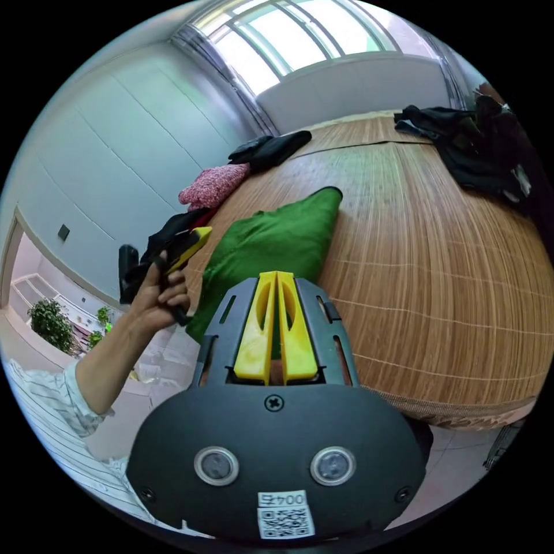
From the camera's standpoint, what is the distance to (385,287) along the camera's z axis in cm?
21.9

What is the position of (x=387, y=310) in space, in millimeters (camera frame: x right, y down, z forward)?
(158, 40, 202)

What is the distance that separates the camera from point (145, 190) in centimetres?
112.1

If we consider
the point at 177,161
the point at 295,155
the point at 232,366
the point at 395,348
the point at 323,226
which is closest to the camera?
the point at 232,366

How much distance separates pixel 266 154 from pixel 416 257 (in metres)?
0.89

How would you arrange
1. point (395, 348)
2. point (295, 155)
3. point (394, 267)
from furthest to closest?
point (295, 155), point (394, 267), point (395, 348)

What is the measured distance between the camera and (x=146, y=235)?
124.7cm

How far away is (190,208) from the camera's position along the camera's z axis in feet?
2.88

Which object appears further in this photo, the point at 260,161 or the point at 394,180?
the point at 260,161

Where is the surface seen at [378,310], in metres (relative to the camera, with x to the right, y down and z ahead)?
(0.147, 0.041, 0.208)

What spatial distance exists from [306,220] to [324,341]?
0.955ft

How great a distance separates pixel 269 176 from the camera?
2.293 ft

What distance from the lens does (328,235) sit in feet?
0.94

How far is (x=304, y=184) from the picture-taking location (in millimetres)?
494

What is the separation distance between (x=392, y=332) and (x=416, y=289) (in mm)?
76

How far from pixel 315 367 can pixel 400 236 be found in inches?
11.89

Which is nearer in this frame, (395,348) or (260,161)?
(395,348)

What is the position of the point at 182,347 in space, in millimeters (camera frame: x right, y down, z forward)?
(-1030, 690, 1458)

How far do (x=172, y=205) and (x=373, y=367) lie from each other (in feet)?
6.54

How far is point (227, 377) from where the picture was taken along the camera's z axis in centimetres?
5.8

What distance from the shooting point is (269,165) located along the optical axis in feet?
2.49
